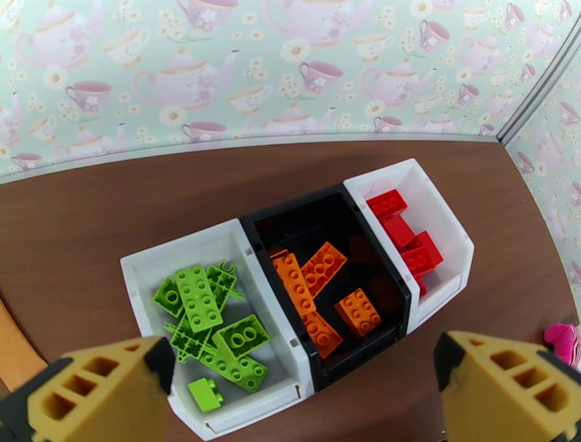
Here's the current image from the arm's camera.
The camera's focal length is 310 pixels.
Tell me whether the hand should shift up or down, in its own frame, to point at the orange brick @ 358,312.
down
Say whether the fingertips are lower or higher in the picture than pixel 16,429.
higher
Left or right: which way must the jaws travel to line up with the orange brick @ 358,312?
right
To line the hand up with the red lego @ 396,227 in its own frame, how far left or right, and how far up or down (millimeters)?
123 millimeters to the right; 100 millimeters down
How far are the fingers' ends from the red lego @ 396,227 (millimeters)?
approximately 300 millimeters
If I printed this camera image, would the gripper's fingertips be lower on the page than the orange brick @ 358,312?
yes
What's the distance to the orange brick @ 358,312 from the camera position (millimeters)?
approximately 309 millimeters
